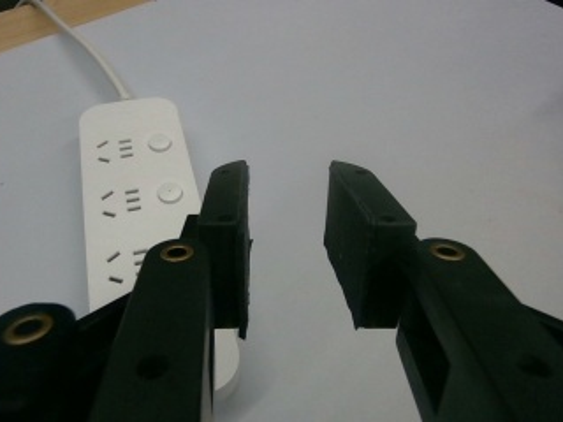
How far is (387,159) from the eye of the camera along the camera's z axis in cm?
31.3

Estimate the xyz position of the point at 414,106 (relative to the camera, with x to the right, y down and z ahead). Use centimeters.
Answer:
(12.0, -9.6, 35.4)

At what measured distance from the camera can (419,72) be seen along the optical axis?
0.386 metres

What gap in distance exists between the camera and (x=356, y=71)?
1.234 feet

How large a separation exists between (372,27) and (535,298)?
317 millimetres

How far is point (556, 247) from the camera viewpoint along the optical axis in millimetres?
282

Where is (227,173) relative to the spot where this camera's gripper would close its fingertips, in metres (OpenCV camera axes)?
(-0.015, -0.006, 0.003)

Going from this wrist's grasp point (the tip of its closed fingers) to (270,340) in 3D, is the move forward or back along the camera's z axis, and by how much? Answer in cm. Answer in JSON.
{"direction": "forward", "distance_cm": 11.3}

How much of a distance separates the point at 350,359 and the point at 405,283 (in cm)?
15.3

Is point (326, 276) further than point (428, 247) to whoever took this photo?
Yes

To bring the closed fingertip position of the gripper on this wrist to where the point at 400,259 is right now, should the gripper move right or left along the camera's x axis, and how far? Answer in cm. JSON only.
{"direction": "right", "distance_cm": 2.7}

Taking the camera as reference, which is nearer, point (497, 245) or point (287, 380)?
point (287, 380)

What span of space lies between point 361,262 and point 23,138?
0.294 m

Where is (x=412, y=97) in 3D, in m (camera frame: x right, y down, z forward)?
(0.121, -0.106, 0.362)

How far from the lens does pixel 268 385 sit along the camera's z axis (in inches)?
8.14

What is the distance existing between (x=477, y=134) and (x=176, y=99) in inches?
10.40

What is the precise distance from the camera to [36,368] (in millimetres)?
53

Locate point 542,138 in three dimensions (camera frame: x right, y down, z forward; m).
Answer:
(0.232, -0.065, 0.349)

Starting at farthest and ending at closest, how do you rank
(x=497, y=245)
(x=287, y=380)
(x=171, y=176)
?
1. (x=497, y=245)
2. (x=171, y=176)
3. (x=287, y=380)

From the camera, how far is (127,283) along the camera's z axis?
0.195 meters

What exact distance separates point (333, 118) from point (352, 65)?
8.3 cm

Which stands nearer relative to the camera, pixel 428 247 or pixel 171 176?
pixel 428 247

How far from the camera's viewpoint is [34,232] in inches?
9.30

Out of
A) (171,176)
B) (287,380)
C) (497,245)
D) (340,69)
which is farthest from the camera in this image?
(340,69)

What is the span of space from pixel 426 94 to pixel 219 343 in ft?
0.998

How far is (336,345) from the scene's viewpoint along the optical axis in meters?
0.224

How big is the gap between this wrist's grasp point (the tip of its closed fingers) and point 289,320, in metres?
0.140
